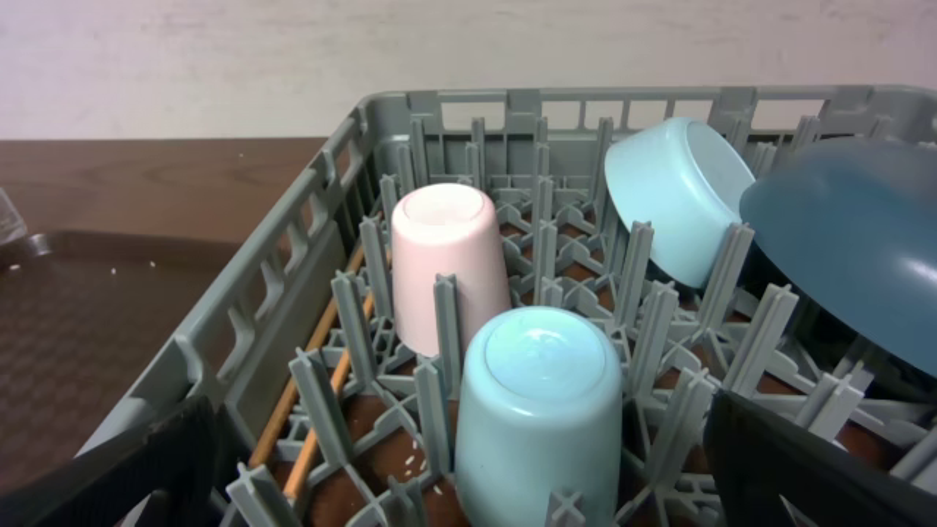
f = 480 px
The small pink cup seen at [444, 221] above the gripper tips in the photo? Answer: Yes.
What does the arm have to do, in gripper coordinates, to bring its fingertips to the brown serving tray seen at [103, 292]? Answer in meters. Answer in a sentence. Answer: Move the gripper 0.296 m to the left, 0.111 m down and 0.265 m forward.
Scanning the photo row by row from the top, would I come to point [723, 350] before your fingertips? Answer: Yes.
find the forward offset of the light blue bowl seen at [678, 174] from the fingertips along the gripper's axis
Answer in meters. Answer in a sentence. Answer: In the gripper's forward direction, the gap from the tips to the light blue bowl seen at [678, 174] measures 0.204 m.
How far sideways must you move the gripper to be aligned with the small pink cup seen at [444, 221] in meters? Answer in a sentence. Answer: The left-right offset of the small pink cup with respect to the end effector is 0.011 m to the left.
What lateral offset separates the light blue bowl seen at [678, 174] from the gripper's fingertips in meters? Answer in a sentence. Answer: To be in line with the light blue bowl seen at [678, 174], the fingertips should slide 0.125 m to the right.
